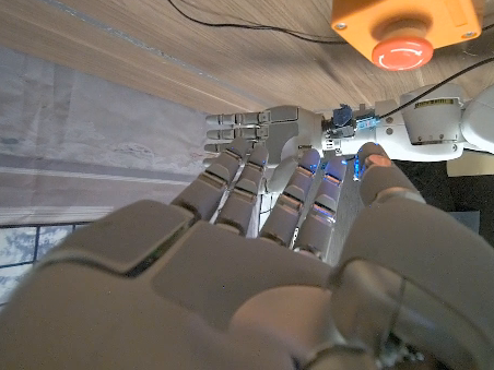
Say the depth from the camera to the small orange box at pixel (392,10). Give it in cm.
15.4 cm
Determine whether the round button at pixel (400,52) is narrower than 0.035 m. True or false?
true
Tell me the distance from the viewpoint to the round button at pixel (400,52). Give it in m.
0.166 m
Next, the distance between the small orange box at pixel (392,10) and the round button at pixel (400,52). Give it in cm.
2.5 cm
